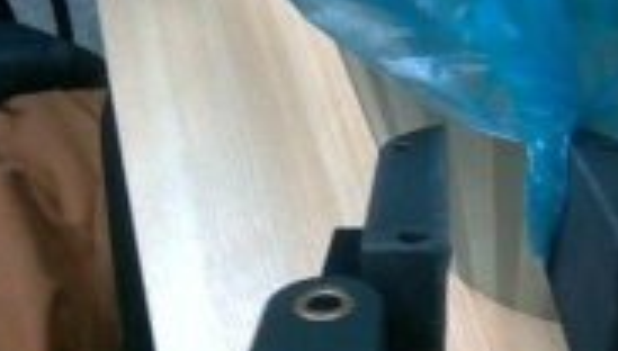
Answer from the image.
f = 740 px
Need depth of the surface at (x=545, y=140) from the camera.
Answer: About 96mm.
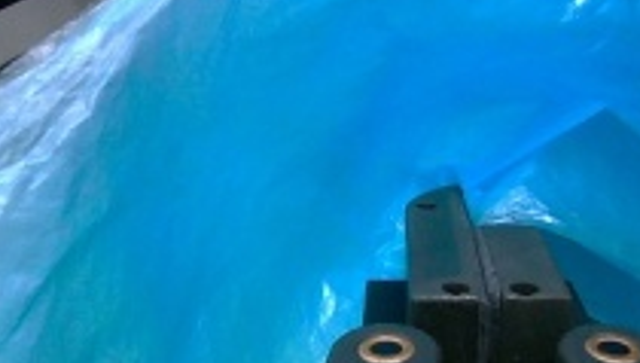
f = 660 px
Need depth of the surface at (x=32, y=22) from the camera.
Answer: About 1826mm.
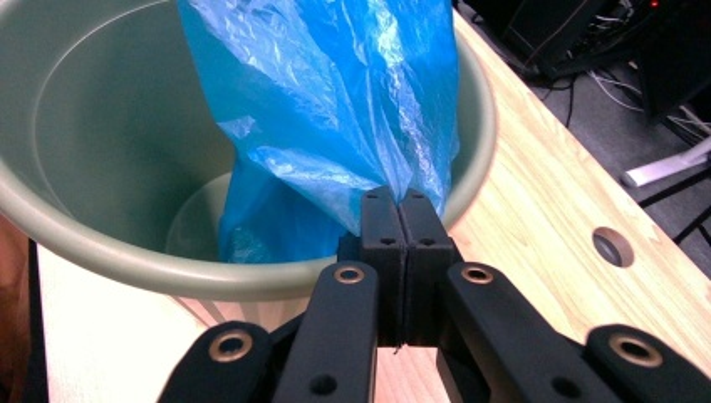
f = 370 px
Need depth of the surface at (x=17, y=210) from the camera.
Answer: About 107mm.
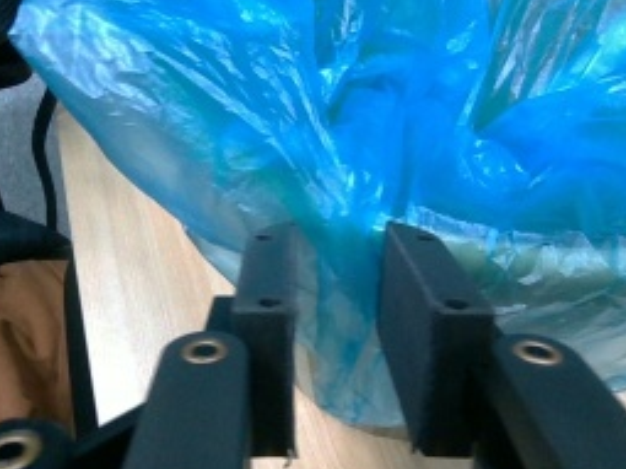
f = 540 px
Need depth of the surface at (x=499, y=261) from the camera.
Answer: About 101mm.
